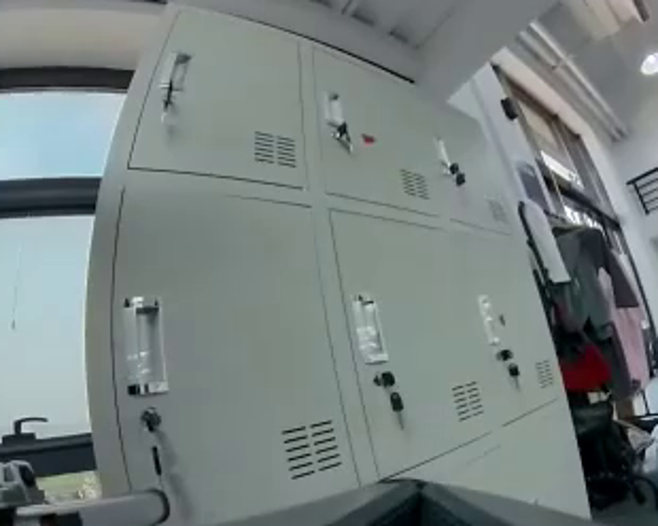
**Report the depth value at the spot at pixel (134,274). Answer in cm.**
36.8

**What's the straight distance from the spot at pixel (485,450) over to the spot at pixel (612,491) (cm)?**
119.8

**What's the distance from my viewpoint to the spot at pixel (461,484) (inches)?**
15.6

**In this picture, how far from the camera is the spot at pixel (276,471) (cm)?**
32.7

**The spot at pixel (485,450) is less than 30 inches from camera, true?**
yes

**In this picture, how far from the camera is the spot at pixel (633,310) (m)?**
1.250

